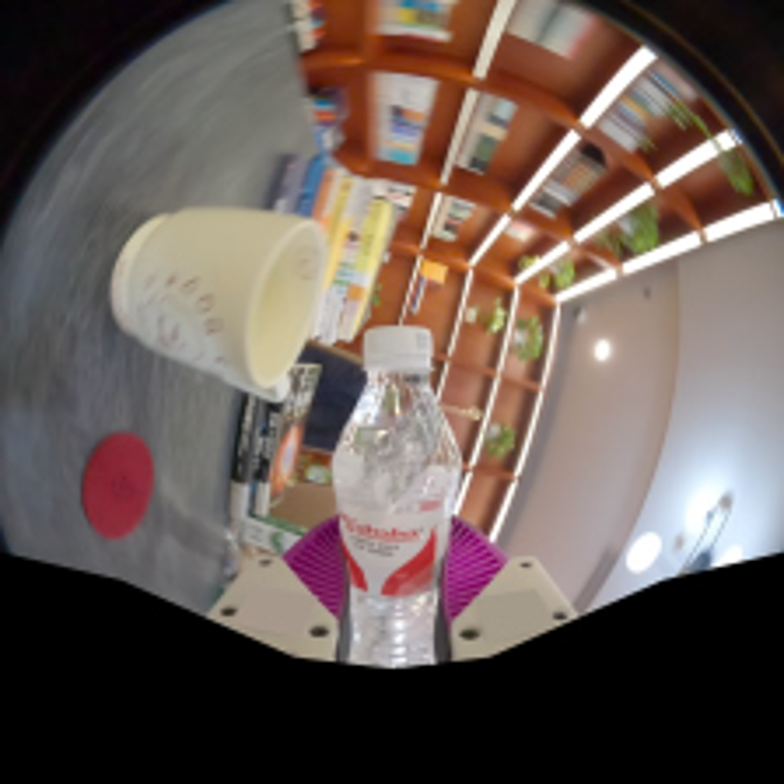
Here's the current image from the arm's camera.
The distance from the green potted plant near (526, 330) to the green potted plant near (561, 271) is 60.8 centimeters.
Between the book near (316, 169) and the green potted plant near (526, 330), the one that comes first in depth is the book.
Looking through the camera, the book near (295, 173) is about 23.9 centimeters away.
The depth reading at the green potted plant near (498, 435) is 239.1 centimeters.
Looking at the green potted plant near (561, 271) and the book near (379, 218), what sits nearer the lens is the book.
